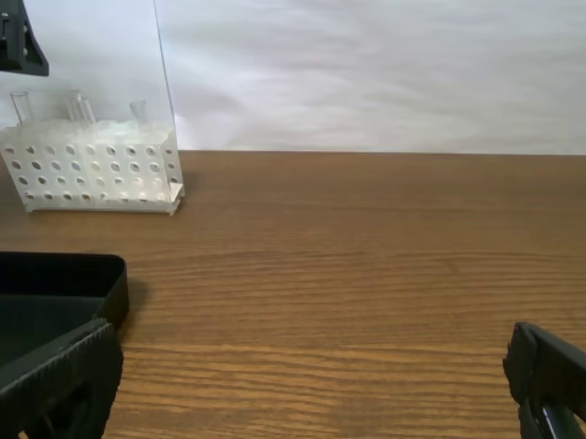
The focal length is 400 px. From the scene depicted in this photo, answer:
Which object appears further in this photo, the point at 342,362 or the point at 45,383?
the point at 342,362

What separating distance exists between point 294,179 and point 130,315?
285 mm

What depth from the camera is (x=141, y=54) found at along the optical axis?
563 mm

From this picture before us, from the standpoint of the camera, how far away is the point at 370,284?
0.36 metres

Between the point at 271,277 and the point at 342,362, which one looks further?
the point at 271,277

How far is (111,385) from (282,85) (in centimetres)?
53.6

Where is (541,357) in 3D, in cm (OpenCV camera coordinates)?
(5.2, 2.9, 8.0)

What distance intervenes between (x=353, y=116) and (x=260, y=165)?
0.16m

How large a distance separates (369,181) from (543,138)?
301mm

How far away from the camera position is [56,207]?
483 millimetres

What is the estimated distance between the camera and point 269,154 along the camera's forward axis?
2.028 ft

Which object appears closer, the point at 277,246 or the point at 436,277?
the point at 436,277

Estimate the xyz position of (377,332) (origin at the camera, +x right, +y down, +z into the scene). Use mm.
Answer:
(69, 91, 317)

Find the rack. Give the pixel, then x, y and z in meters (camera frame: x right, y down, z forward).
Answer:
(94,171), at (-0.220, -0.054, 0.455)

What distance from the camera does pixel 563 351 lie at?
75 millimetres

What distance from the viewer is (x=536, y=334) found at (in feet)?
0.28

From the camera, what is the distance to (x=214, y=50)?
0.56 m

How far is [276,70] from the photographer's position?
0.57 m

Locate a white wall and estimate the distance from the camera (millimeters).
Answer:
[412,73], 558 millimeters
